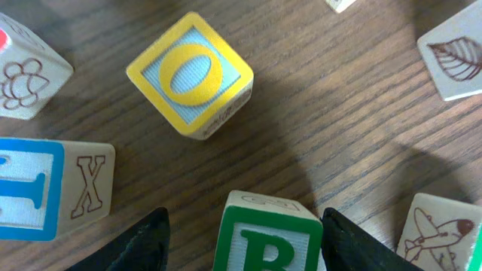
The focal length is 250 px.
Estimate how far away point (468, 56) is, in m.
0.089
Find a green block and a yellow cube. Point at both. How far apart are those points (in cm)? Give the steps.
Green block: pixel (272, 229), depth ≈ 7.2 cm
Yellow cube: pixel (190, 74), depth ≈ 7.6 cm
Offset across the image ≈ 5.3 cm
Depth offset = 7.6 - 7.2 = 0.4 cm
Total distance = √(offset across the image² + depth offset²) = √(5.3² + 0.4²) = 5.3 cm
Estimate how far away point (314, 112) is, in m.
0.107
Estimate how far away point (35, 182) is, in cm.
7.3
